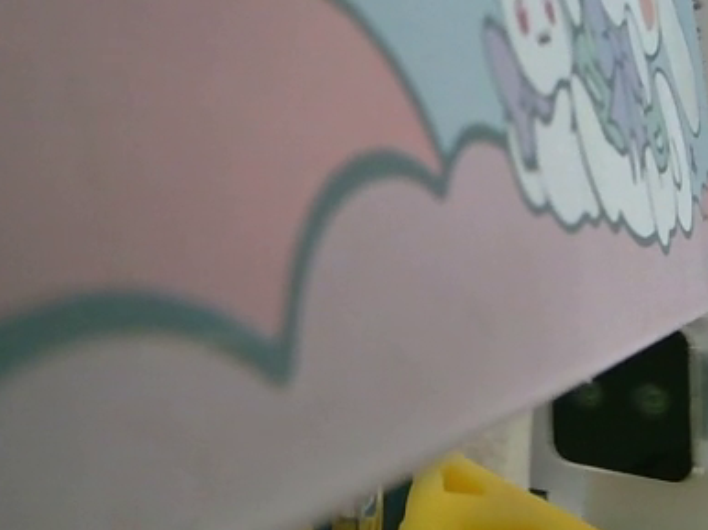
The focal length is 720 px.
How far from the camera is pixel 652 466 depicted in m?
0.19

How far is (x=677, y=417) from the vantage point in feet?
0.62

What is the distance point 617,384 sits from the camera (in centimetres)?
19.8

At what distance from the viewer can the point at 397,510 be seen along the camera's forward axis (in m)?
0.08

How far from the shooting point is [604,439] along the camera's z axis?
20.0 centimetres

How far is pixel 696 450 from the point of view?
0.611 ft

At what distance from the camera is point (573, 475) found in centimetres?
20.8

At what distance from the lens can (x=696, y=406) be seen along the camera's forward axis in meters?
0.19
